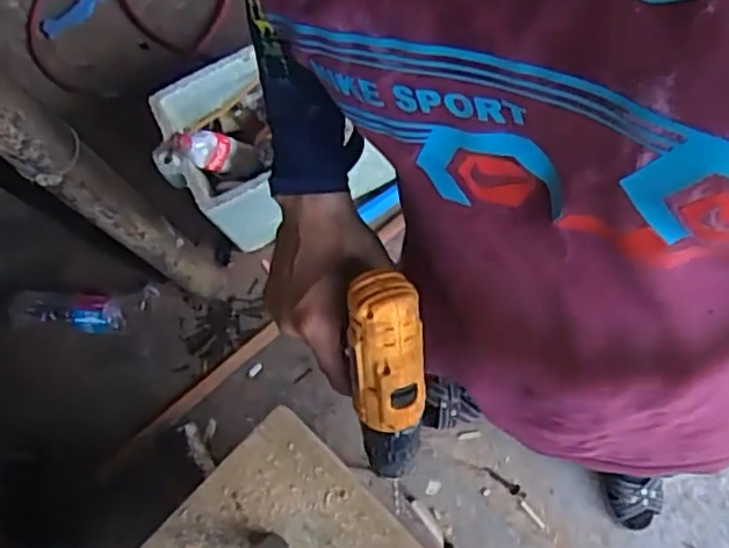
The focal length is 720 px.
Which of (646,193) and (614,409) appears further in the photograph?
(614,409)

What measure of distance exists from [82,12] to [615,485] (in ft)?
4.854

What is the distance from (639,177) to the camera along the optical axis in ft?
0.789

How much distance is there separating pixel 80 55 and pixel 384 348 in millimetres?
1398

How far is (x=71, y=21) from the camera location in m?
1.602

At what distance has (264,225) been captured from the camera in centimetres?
128.1

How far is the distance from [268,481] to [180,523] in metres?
0.108

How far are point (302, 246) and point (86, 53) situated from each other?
1310mm

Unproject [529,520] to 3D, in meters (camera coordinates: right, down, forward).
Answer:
(0.298, 0.444, 1.294)

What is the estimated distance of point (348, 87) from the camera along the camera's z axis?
1.026 ft

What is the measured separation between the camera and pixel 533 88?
9.77 inches

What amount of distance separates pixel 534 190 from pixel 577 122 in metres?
0.071

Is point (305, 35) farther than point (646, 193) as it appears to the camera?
Yes

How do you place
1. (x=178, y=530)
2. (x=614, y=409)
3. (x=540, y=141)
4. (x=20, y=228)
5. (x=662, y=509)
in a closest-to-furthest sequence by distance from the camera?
(x=540, y=141) → (x=614, y=409) → (x=178, y=530) → (x=662, y=509) → (x=20, y=228)

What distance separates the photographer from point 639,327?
0.356m

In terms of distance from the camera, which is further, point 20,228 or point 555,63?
point 20,228

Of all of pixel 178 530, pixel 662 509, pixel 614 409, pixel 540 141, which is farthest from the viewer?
pixel 662 509

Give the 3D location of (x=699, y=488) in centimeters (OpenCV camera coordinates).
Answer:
(61.4, 39.3, 131.9)

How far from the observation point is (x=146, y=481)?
4.291 ft

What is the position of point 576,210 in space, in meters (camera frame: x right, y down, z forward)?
(0.086, -0.026, 0.292)

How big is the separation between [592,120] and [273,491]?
67.3 cm

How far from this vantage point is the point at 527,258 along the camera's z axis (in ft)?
1.168

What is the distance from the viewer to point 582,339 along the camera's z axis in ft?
1.287
